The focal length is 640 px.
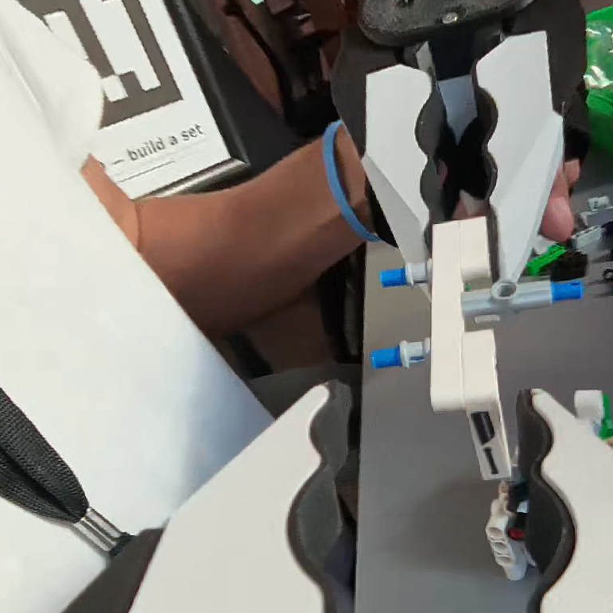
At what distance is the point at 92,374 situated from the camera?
272mm

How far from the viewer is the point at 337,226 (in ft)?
1.27

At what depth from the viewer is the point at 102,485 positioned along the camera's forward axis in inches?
9.90

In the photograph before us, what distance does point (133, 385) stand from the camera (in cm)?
28.5

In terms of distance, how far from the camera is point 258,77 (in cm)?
405.0

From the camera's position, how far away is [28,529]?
232 millimetres

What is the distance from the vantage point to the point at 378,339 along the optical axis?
18.07 inches

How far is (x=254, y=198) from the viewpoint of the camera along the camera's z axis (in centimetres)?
41.3
